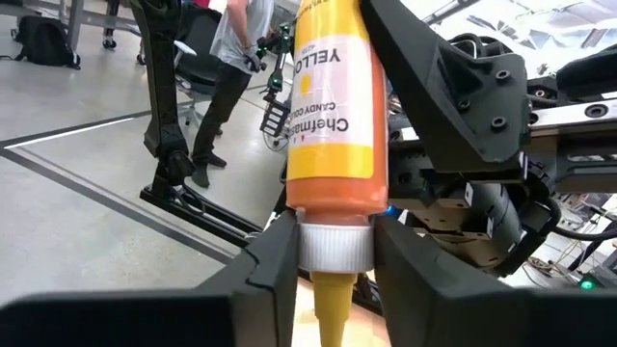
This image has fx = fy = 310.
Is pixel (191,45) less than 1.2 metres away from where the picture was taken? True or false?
False
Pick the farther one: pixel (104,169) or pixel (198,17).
Pixel (198,17)
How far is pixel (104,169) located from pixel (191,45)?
1.38 metres
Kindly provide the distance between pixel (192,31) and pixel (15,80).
1.51 metres
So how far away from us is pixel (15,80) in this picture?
2.60 metres
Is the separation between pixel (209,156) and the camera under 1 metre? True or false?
False
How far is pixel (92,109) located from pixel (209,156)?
1.17 metres
